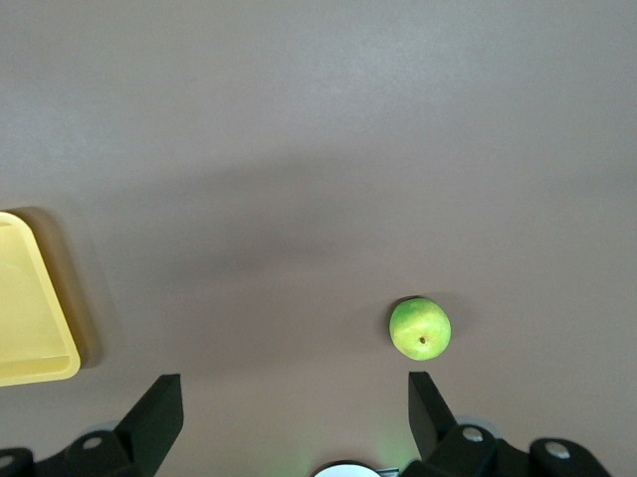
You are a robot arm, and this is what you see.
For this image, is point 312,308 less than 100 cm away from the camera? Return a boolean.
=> true
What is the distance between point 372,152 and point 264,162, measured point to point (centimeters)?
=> Just about 14 cm.
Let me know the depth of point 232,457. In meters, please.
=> That's 0.67 m.
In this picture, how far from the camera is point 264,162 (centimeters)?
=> That's 50 cm.
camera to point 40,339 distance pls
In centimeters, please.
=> 59 cm, roughly.
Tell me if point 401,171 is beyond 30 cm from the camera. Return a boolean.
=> true
